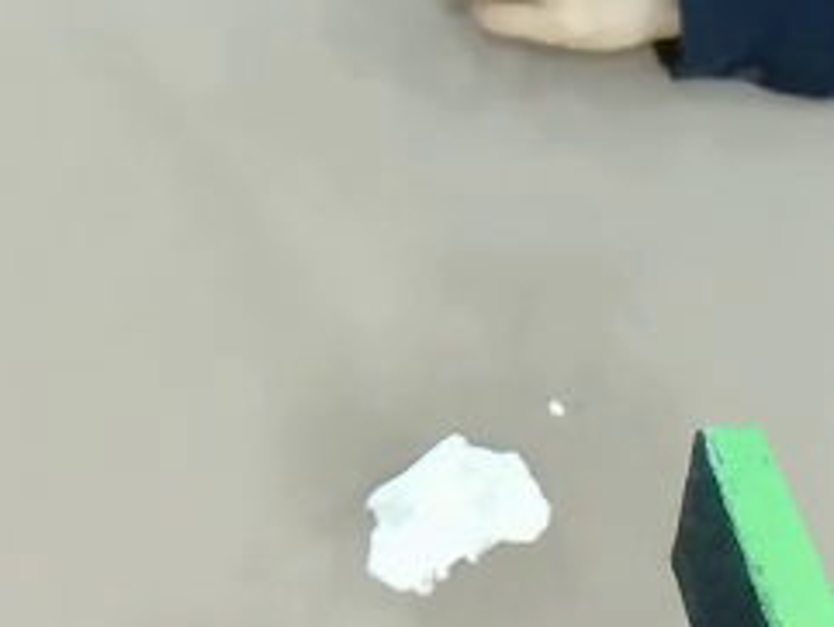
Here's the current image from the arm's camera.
| width of the tiny paper scrap at pixel [472, 500] (centimeters) | 5.1 |
| object length the tiny paper scrap at pixel [472, 500] (centimeters) | 8.1 |
